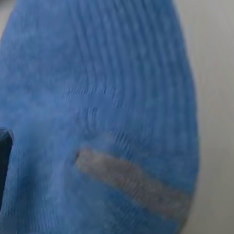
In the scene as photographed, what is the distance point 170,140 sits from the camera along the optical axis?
0.098 m

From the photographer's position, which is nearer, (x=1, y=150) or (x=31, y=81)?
(x=1, y=150)

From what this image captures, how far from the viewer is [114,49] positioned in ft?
0.340

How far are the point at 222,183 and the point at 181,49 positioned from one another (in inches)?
1.60

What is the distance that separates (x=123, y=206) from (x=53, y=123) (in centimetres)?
3.9

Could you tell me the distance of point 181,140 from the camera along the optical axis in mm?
97

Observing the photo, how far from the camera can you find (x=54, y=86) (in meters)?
0.119

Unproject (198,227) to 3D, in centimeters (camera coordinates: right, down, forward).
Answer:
(2.3, 3.1, 9.7)

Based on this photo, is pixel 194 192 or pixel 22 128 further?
pixel 22 128

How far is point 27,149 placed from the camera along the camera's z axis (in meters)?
0.118

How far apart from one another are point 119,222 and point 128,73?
0.043 meters

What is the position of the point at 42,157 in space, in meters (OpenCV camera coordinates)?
(-0.025, 0.013, 0.112)

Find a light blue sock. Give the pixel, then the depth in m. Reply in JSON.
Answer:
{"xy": [100, 116], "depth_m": 0.106}

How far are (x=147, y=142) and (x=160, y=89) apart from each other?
16mm

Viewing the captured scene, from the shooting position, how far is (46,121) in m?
0.118

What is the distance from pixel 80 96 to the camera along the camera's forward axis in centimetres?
11.2

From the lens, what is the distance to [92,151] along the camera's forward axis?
101 mm

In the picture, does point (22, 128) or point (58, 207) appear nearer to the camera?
point (58, 207)
